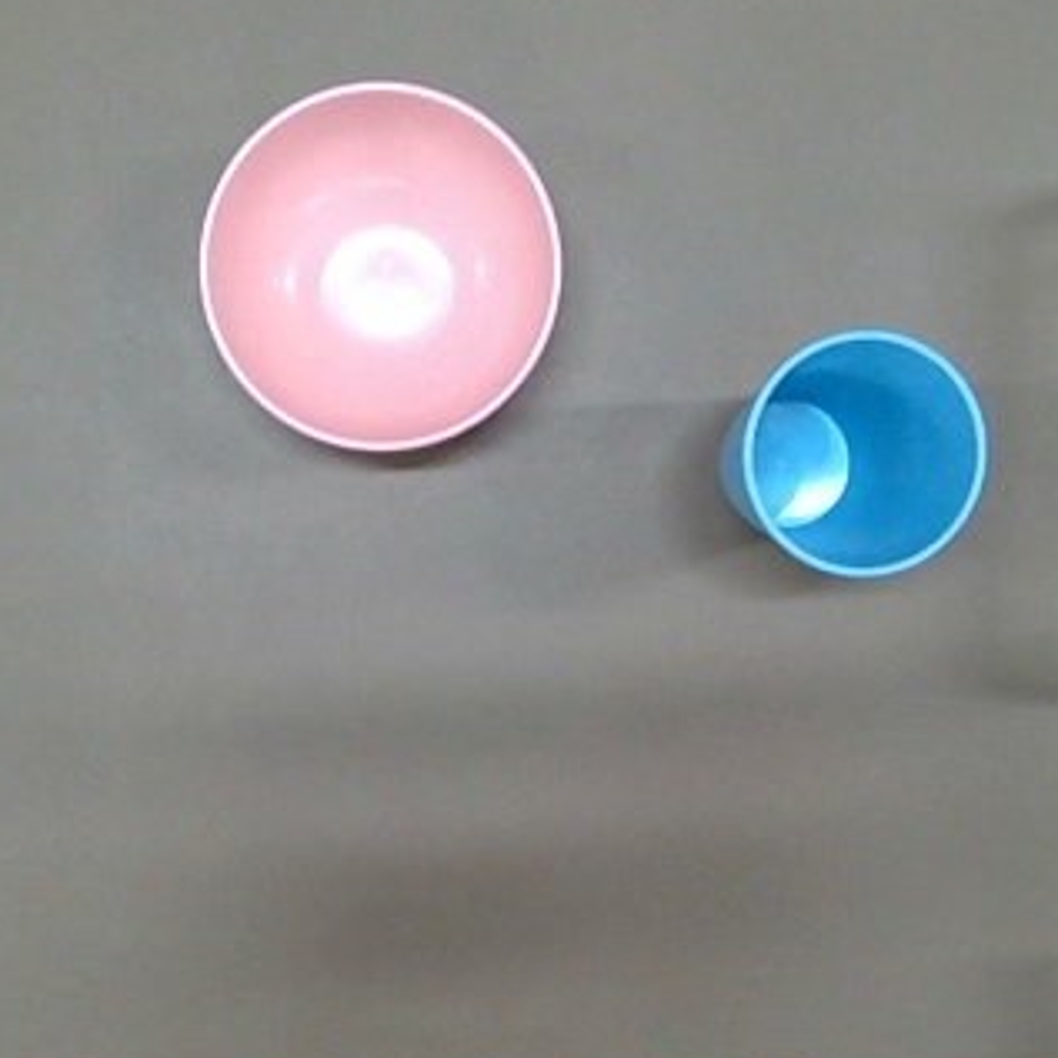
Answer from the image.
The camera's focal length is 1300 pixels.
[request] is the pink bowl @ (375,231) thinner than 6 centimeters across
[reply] No
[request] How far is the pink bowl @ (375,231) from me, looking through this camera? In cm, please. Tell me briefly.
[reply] About 52 centimeters from the camera.
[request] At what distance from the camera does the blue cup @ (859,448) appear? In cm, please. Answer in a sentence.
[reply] Its depth is about 53 centimeters.
